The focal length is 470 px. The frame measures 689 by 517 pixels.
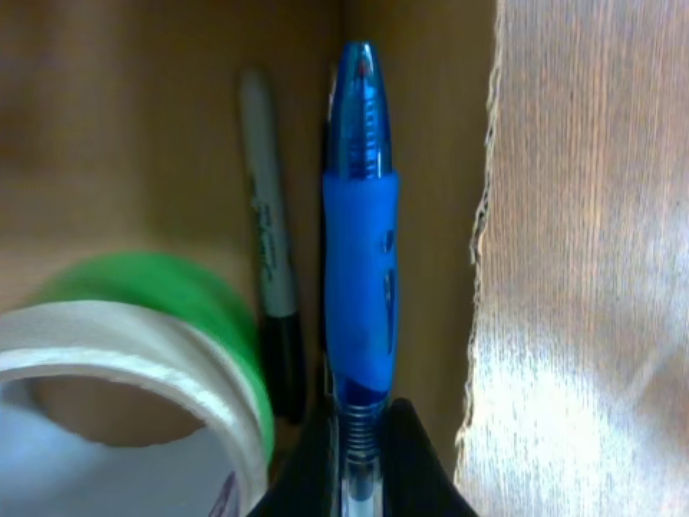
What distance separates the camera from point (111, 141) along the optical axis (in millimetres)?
156

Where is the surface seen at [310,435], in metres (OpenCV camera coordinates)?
(-0.005, 0.029, 0.075)

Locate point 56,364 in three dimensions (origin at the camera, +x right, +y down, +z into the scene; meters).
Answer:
(-0.060, 0.022, 0.099)

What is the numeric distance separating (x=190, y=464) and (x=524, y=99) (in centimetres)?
19.5

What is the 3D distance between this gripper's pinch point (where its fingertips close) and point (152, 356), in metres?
0.05

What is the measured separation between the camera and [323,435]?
7.5 centimetres

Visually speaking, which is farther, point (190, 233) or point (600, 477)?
point (600, 477)

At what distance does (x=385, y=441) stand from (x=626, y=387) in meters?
0.23

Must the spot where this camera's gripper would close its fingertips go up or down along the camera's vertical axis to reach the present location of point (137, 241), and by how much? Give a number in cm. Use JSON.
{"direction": "up", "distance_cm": 4.0}

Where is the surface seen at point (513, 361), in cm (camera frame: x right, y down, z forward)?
(8.3, 5.1, 22.4)

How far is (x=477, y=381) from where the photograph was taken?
223 millimetres

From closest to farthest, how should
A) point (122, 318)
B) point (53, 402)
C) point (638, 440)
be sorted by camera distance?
point (122, 318) → point (53, 402) → point (638, 440)

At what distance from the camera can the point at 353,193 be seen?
7.8cm

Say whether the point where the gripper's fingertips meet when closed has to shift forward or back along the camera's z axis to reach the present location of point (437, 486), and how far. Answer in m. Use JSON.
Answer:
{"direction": "back", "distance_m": 0.035}

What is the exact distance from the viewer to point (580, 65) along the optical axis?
0.18 metres

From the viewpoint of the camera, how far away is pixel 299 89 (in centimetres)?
16.3

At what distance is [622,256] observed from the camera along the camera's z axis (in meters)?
0.22

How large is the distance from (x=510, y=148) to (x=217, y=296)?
0.13 meters

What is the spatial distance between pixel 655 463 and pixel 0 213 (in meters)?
0.36

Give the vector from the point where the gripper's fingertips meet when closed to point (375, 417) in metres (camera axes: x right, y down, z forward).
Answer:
(0.001, -0.005, -0.011)

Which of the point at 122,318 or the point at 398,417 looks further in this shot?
the point at 122,318

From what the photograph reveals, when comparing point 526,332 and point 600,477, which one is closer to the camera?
point 526,332

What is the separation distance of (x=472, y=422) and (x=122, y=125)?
0.20 metres

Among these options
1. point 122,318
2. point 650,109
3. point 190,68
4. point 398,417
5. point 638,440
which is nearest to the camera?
point 398,417

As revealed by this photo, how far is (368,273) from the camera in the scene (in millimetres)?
81

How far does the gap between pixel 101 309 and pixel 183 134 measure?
69 millimetres

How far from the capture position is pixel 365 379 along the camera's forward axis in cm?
8.3
